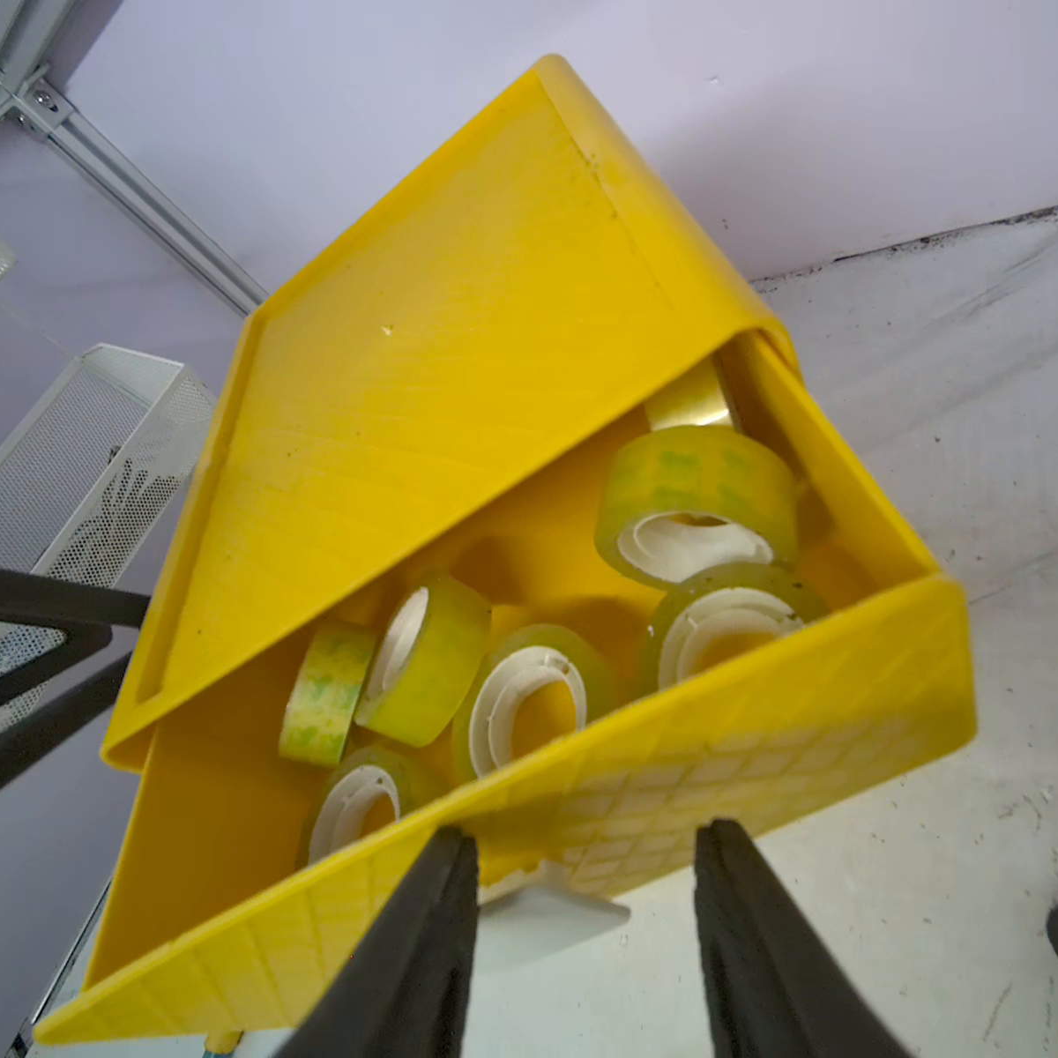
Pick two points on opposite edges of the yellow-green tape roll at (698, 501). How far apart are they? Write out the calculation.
Actual size ≈ 4.3 cm
Edge pixels: (598, 521), (794, 483)
Apparent size = √((794 − 598)² + (521 − 483)²) = 200 px
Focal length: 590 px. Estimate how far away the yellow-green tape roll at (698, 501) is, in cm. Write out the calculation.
Depth = focal length × actual size ÷ apparent size = 590 × 4.3 ÷ 200 = 12.7 cm
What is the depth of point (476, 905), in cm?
9.5
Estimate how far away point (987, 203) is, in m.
0.357
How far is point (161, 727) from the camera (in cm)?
15.6
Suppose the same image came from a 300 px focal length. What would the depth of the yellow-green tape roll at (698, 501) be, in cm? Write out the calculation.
Depth = focal length × actual size ÷ apparent size = 300 × 4.3 ÷ 200 = 6.5 cm
